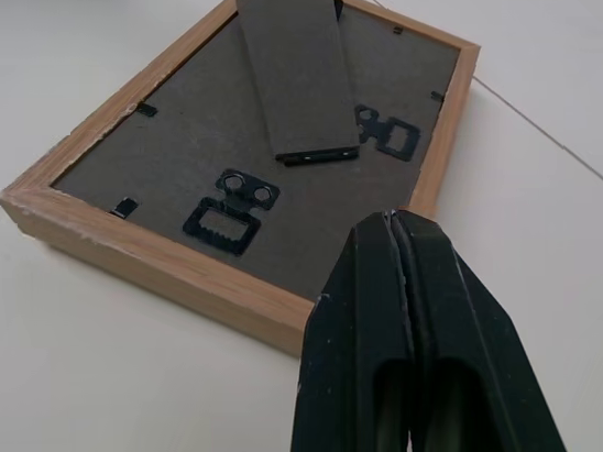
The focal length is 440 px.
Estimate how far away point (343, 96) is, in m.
0.176
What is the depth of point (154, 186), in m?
0.137
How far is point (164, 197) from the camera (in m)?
0.135
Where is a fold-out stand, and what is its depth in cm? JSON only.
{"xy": [296, 66], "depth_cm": 17.9}
